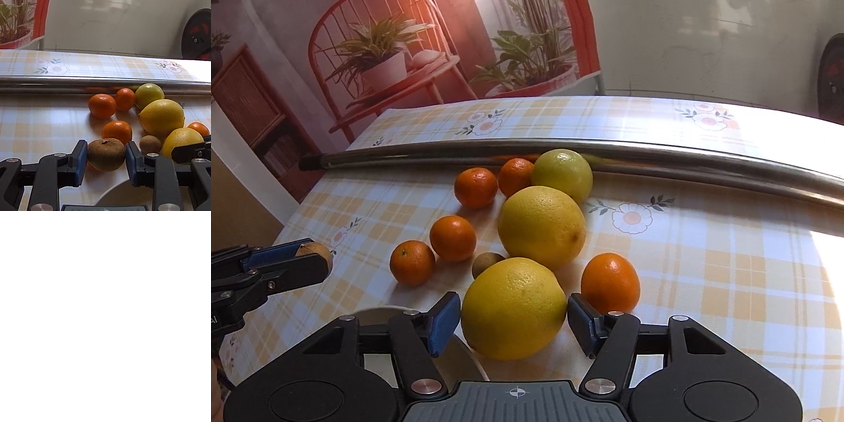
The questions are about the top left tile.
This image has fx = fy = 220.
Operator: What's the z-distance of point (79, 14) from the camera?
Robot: 129.9 centimeters
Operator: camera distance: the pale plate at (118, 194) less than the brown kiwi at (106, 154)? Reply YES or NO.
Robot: NO
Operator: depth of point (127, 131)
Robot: 26.3 centimeters
